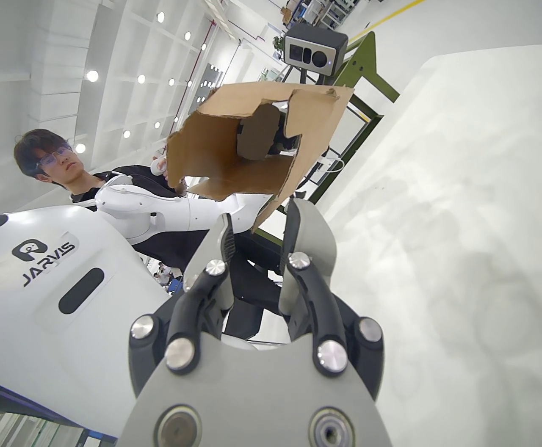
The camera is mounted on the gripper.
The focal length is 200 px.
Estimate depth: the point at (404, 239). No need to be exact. around 37 centimeters
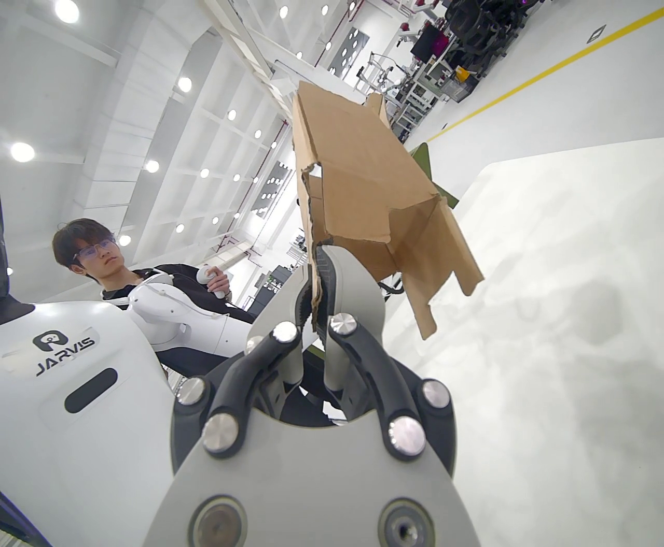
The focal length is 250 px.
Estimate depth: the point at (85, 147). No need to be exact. around 336 centimeters
